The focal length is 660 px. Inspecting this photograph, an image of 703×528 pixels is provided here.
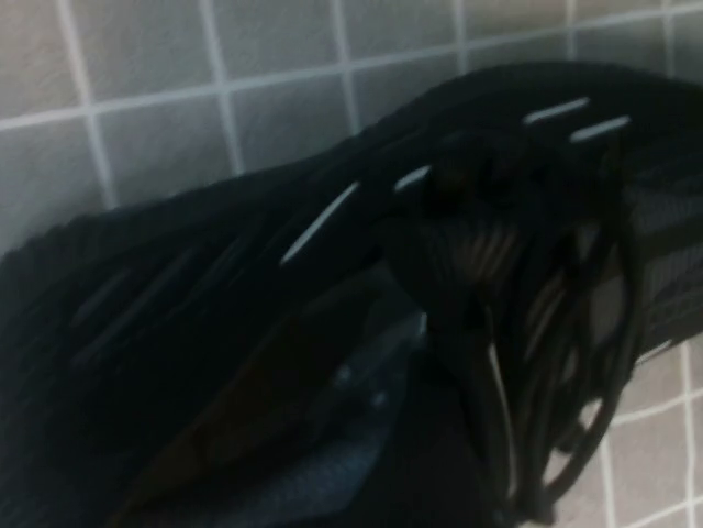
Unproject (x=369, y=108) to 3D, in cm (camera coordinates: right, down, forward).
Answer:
(0.9, -5.2, 21.2)

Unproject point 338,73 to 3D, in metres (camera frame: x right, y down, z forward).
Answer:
(-0.001, -0.062, 0.207)

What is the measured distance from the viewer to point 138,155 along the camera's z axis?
7.77 inches

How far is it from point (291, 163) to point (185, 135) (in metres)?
0.033

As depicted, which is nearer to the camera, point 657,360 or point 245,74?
point 245,74

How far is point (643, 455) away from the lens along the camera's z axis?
80 mm

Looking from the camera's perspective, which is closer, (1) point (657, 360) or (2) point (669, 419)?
(2) point (669, 419)

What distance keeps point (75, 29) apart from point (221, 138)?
1.93 inches

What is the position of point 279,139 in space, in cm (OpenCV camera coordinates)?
(-2.0, -4.1, 20.7)

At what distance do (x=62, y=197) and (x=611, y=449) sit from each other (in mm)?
167

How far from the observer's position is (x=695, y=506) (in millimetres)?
68

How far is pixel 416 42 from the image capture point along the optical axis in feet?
0.695

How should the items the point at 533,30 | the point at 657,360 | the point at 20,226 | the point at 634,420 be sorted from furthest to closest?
the point at 657,360 → the point at 533,30 → the point at 20,226 → the point at 634,420

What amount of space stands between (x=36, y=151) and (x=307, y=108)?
0.080 metres

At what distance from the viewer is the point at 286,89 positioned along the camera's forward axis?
20.4 centimetres

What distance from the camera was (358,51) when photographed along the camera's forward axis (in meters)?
0.207

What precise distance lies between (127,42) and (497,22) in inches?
4.56

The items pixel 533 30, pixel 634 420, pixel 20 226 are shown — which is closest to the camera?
pixel 634 420

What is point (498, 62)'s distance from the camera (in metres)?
0.220

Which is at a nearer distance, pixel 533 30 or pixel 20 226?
pixel 20 226

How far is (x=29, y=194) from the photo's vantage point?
0.629 feet

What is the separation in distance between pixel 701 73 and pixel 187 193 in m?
0.185

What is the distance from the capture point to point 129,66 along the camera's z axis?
0.629 feet
